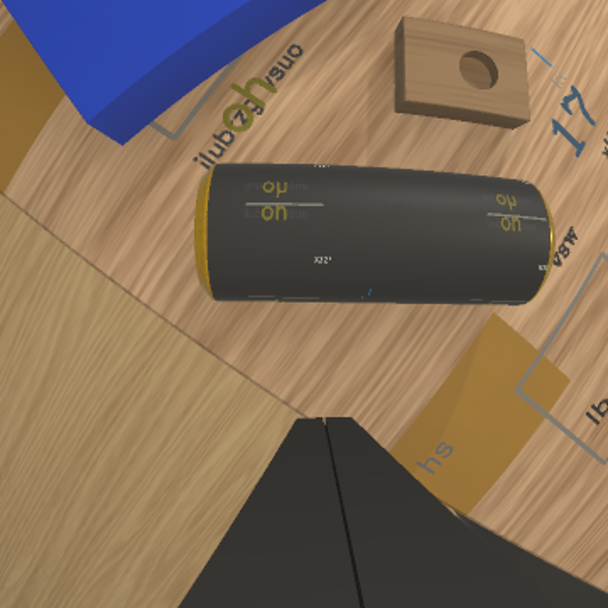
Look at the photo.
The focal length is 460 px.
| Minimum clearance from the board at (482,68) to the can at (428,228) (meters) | 0.032 |
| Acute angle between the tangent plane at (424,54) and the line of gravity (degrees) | 90 |
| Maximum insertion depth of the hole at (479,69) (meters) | 0.008 |
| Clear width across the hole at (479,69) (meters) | 0.020 |
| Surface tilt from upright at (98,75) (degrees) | 90 |
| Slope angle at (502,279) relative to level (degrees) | 35 |
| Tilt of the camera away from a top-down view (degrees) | 7 |
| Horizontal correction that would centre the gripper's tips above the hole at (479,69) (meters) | 0.150 |
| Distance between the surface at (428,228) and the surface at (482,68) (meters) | 0.102 |
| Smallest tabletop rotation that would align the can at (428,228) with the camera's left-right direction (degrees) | 1 |
